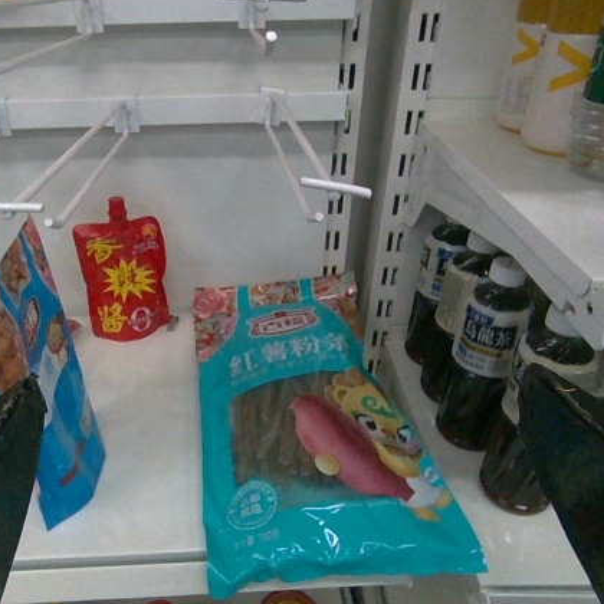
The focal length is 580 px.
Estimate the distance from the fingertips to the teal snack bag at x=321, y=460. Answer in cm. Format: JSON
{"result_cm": 40.3}
